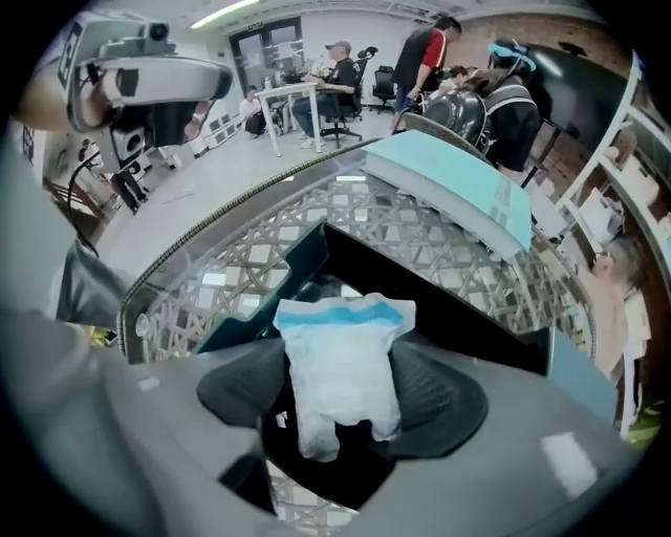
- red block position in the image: no red block visible
